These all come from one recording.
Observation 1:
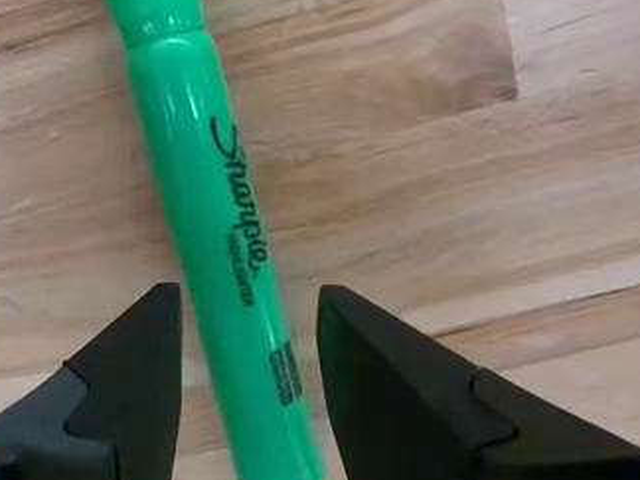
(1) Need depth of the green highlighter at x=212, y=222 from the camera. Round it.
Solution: Maybe 4 in.
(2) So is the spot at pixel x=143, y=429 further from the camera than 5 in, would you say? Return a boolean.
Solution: False
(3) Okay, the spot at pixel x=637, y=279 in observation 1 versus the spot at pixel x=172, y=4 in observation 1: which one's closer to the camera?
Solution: That's the spot at pixel x=172, y=4 in observation 1.
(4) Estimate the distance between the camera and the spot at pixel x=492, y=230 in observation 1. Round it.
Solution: It's about 5 in away.
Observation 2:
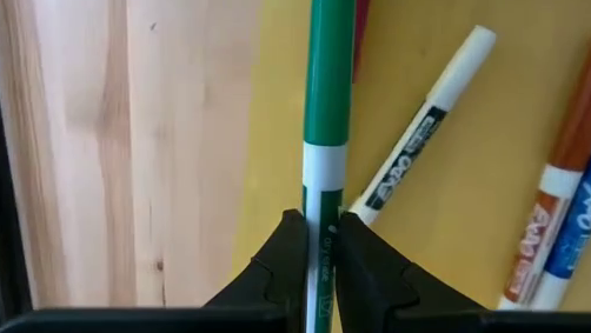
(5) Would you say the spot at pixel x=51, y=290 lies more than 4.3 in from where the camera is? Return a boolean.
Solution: True
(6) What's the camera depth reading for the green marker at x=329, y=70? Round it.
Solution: 3 in, roughly.
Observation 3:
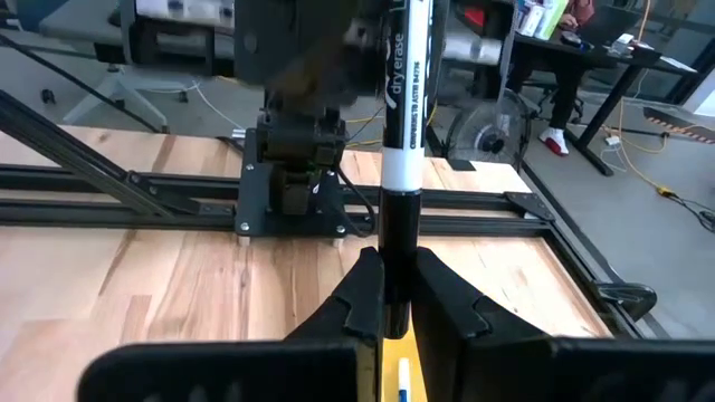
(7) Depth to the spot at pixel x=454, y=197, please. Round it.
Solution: 21 in, roughly.
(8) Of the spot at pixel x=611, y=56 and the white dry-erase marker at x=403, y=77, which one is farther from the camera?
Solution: The spot at pixel x=611, y=56, I'd say.
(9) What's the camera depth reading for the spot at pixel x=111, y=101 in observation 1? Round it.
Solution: Maybe 5 in.
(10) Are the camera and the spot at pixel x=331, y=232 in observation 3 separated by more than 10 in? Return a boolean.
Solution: True
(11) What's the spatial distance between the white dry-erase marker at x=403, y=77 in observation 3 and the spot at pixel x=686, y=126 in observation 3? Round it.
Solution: Roughly 217 in in a straight line.
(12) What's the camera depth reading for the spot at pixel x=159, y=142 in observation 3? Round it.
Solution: Roughly 20 in.
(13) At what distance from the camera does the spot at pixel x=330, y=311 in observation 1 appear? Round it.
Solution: About 4 in.
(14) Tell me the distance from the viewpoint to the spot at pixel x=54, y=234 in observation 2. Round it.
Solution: Looks like 10 in.
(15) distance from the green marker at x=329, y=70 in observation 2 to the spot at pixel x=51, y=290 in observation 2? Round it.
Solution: Looks like 11 in.
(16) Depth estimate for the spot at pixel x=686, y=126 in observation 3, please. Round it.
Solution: Roughly 162 in.
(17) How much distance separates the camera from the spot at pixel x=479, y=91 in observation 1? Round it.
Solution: Looks like 5 in.
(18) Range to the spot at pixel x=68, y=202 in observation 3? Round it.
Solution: 15 in, roughly.
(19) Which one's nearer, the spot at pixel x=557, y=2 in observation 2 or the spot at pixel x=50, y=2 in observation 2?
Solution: The closer one is the spot at pixel x=557, y=2 in observation 2.
